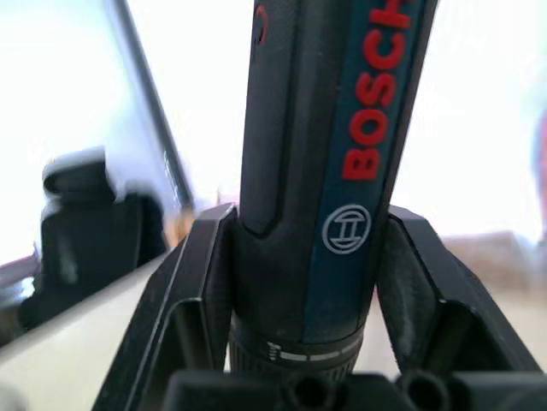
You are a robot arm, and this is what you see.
Is the surface at (313, 109) less than 4 cm away from where the picture was taken?
Answer: No.
Report the depth value at the surface at (331, 153). I need it in centimeters.
Answer: The depth of the surface at (331, 153) is 6.0 cm.
Judging from the image, how far is the surface at (276, 121) from the surface at (331, 153)? I need it in centimeters.
Answer: The Euclidean distance from the surface at (276, 121) to the surface at (331, 153) measures 1.2 cm.
Report the depth value at the surface at (276, 121). I need it in centimeters.
Answer: Along the camera's viewing axis, the surface at (276, 121) is 6.2 cm out.
What distance is the surface at (289, 173) from the camera at? I need it in centimeters.
Answer: The camera is separated from the surface at (289, 173) by 6.3 cm.
Please compute the straight-line distance between the surface at (356, 101) and the surface at (344, 76). I need it in centimeters.
Answer: In the real scene, the surface at (356, 101) and the surface at (344, 76) are separated by 0.5 cm, point to point.
Depth estimate for the surface at (344, 76), please. I need it in centimeters.
Answer: The surface at (344, 76) is at a depth of 5.6 cm.
